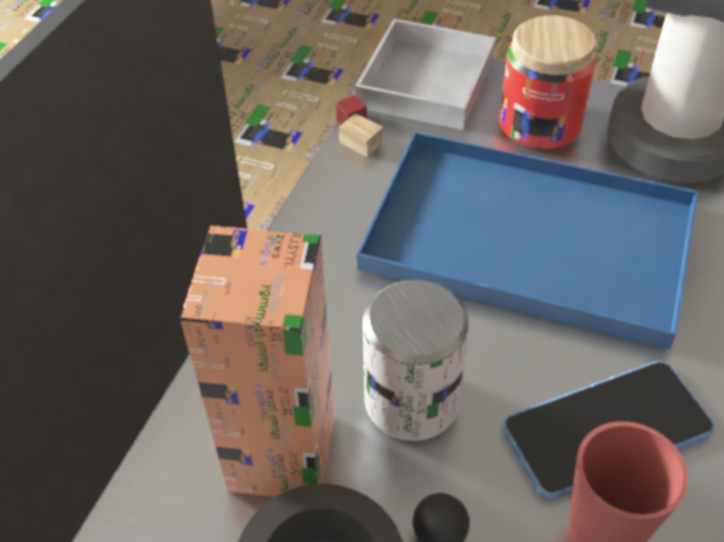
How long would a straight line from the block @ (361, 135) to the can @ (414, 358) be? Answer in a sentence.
They're about 34.4cm apart.
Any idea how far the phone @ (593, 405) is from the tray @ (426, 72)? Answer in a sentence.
They're about 44.1cm apart.
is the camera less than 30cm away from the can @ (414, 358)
No
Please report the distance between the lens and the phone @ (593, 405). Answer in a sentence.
The phone @ (593, 405) sits about 70.1cm away.
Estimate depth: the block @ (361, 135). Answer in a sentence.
The depth is 89.2cm.
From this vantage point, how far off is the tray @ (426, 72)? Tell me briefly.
About 98.4cm from the camera.
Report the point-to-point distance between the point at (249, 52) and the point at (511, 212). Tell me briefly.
roughly 161.5cm
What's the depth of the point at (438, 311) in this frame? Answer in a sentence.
The depth is 63.4cm.
